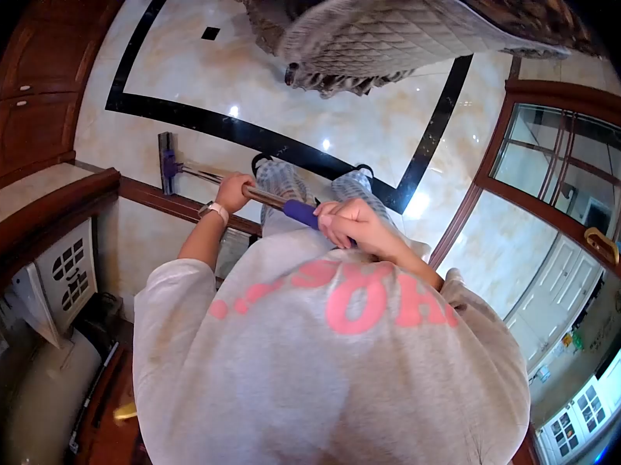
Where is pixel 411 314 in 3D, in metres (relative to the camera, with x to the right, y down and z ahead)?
(0.093, 0.074, 0.194)

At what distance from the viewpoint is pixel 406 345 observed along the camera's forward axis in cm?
17.4

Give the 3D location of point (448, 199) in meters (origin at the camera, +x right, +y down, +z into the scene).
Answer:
(0.903, -0.230, 1.361)

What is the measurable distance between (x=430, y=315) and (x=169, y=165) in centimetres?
122.8

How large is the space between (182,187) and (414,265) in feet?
3.996

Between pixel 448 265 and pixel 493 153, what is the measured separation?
3.612ft

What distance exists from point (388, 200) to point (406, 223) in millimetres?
228

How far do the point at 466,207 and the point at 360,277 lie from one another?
154.8 cm

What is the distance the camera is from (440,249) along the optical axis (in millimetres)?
1477

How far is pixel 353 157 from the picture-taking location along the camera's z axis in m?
1.183

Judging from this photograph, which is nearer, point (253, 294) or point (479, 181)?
point (253, 294)

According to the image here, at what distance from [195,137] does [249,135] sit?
293 mm

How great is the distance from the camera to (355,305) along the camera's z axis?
0.209m

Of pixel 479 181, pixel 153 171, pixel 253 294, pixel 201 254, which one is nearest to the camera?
pixel 253 294

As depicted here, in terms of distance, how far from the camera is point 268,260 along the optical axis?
1.022ft

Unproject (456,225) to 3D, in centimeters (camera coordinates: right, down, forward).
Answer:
(101.7, -6.7, 143.0)

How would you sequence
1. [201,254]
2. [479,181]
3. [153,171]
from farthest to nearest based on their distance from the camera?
[479,181] → [153,171] → [201,254]

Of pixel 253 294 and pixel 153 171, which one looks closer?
pixel 253 294

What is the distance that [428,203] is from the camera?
4.415ft

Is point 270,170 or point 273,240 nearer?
point 273,240

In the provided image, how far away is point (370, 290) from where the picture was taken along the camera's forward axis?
0.217m

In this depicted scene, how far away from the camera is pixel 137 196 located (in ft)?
3.684

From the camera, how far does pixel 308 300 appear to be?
0.716 ft
